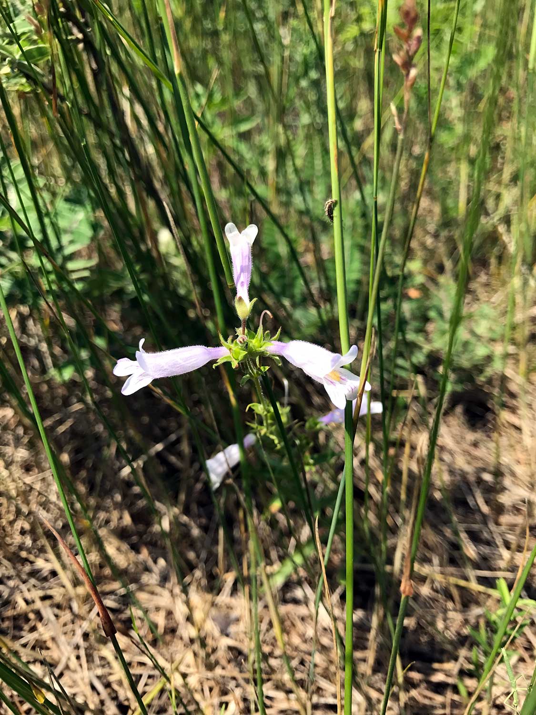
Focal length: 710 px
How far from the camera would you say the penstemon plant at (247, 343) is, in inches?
6.0 in.
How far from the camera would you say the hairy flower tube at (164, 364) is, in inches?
6.2 in.
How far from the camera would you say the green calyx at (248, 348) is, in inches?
6.0 in.
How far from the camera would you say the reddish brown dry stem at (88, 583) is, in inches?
6.0 in.
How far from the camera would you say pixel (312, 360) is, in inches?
6.0 in.
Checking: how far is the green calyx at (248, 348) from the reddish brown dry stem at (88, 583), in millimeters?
60 mm.
